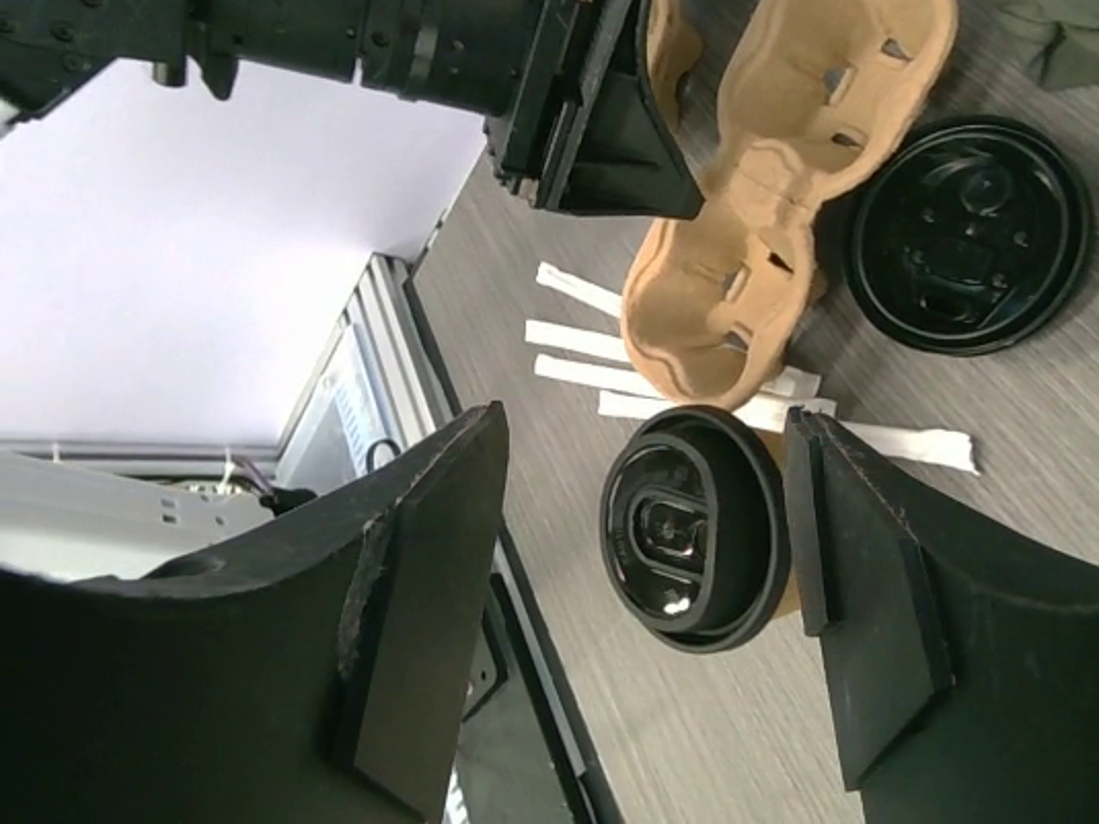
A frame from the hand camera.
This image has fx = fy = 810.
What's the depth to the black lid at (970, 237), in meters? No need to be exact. About 0.31 meters
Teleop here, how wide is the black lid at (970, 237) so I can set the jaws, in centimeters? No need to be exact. About 9 centimeters
